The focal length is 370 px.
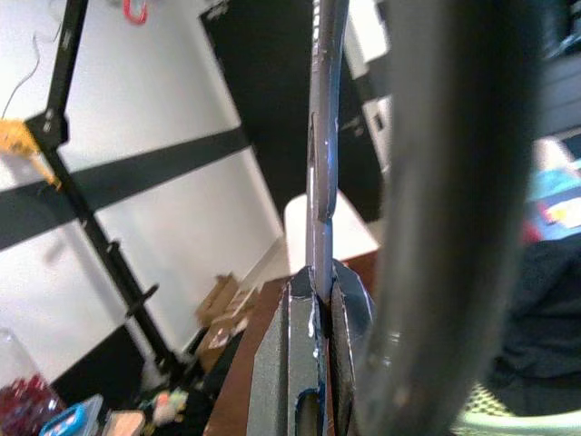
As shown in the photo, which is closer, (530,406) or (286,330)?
(286,330)

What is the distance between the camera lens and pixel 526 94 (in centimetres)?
5.9

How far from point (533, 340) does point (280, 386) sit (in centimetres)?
43.0

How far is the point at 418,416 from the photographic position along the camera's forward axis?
0.07 meters

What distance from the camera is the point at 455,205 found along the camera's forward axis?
0.205 ft

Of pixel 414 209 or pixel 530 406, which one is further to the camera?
pixel 530 406

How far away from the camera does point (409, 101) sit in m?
0.06

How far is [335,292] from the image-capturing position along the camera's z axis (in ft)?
0.29

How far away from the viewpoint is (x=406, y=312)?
7.1 centimetres

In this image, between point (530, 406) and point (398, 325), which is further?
point (530, 406)

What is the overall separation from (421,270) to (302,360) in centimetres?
2.9

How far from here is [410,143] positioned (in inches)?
2.53

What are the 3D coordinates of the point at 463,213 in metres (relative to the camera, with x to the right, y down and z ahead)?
(0.029, 0.000, 0.062)

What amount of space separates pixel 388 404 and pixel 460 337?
20 mm

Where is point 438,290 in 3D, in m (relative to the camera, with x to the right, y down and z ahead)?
(0.026, 0.013, 0.067)

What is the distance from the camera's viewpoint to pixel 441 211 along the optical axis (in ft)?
0.21

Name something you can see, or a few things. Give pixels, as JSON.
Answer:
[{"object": "small packages", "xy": [77, 420]}, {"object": "white wall", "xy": [146, 110]}, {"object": "black rack", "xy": [81, 219]}, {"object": "thin grey hanger", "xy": [321, 136]}]
